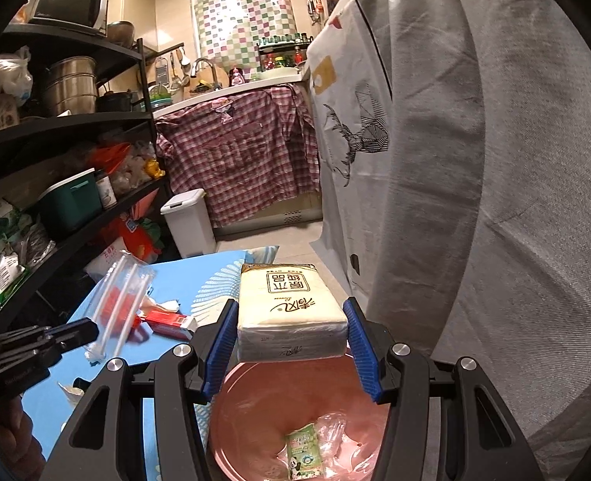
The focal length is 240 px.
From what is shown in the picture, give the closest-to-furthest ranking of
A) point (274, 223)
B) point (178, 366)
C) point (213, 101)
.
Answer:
point (178, 366), point (213, 101), point (274, 223)

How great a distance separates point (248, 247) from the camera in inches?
49.37

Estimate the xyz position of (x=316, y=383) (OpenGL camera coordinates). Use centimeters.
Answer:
(3.8, -24.5, -36.0)

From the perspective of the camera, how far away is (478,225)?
0.178 m

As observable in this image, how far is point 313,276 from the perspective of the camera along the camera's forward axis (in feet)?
0.480

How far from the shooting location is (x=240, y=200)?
1.232 meters

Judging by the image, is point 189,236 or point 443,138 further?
point 189,236

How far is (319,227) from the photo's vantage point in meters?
1.314

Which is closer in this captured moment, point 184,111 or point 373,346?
point 373,346

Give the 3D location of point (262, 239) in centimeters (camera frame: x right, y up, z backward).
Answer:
(-18.2, 0.5, -131.1)

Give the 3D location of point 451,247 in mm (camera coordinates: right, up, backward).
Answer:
(165, -7, -216)

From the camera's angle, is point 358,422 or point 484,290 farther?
point 358,422

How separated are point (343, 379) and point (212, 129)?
1.178m

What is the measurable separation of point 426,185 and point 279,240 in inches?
42.43

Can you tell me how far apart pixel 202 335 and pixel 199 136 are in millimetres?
1220

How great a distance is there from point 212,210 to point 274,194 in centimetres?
34.0

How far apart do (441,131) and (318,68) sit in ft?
1.147

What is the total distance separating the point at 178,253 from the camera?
114.7 centimetres

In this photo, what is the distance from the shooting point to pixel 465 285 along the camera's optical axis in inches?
8.02

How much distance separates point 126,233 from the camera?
2.716 ft

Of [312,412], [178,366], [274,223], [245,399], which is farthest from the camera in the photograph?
[274,223]

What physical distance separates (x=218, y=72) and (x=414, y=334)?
1792 millimetres

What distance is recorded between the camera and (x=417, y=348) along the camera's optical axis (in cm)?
29.0
